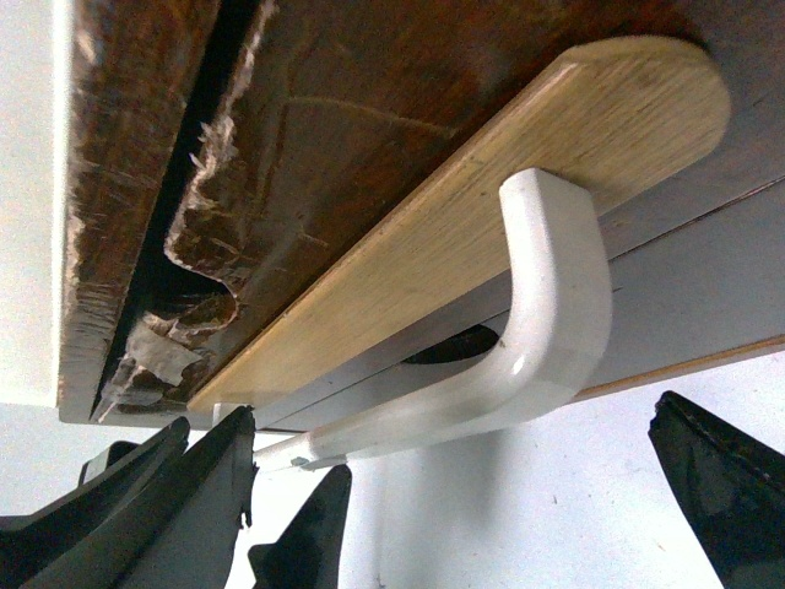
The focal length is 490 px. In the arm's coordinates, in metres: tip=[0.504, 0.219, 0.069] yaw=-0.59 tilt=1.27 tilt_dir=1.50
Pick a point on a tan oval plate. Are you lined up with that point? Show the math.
Tan oval plate: pixel (492, 207)
Where the gripper would land if it went straight down: (431, 409)
Gap right in the picture ≈ 0.039 m
Gap up in the picture ≈ 0.019 m
Picture right, in the arm's axes = (cos(yaw), sin(yaw)) = (cos(-0.59), sin(-0.59)) = (0.831, -0.556)
Picture up, in the arm's axes = (-sin(yaw), cos(yaw)) = (0.556, 0.831)
Move = gap right × picture right + gap up × picture up = 0.039 × (0.831, -0.556) + 0.019 × (0.556, 0.831) = (0.043, -0.006) m
Goal = tip + move = (0.504, 0.219) + (0.043, -0.006) = (0.547, 0.213) m
Distance to move = √(0.043² + (-0.006)²) = 0.043 m
Lined up (within 0.02 m)? 0.043 ≥ 0.02, so no
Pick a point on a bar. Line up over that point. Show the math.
Bar: pixel (552, 308)
Where the gripper would land if it went straight down: (431, 409)
Gap right in the picture ≈ 0.046 m
Gap up in the picture ≈ 0.001 m
Picture right, in the arm's axes = (cos(yaw), sin(yaw)) = (cos(-0.59), sin(-0.59)) = (0.831, -0.556)
Picture up, in the arm's axes = (-sin(yaw), cos(yaw)) = (0.556, 0.831)
Move = gap right × picture right + gap up × picture up = 0.046 × (0.831, -0.556) + 0.001 × (0.556, 0.831) = (0.039, -0.025) m
Goal = tip + move = (0.504, 0.219) + (0.039, -0.025) = (0.543, 0.194) m
Distance to move = √(0.039² + (-0.025)²) = 0.046 m
Lined up to begin with (within 0.02 m)? 0.046 ≥ 0.02, so no
